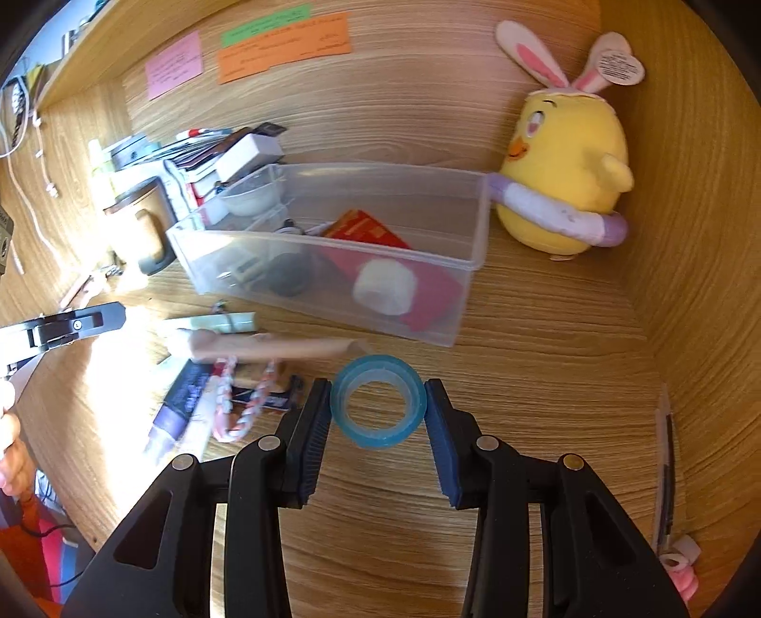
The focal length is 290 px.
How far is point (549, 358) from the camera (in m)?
0.18
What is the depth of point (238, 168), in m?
0.32
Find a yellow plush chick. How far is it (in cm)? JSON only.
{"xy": [566, 151], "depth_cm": 17.3}
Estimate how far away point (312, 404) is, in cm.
9.8
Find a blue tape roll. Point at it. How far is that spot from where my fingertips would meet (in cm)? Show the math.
Where the fingertips would meet: pixel (377, 396), depth ≈ 12.9 cm
Blue tape roll: pixel (379, 368), depth ≈ 11.5 cm
Ahead = object depth - fingertip depth = 11.5 - 12.9 = -1.4 cm
Right of the fingertips ≈ 0.0 cm
Down from the fingertips ≈ -1.6 cm
Distance = √(ahead² + right² + down²) = √((-1.4)² + 0.0² + (-1.6)²) = 2.1 cm
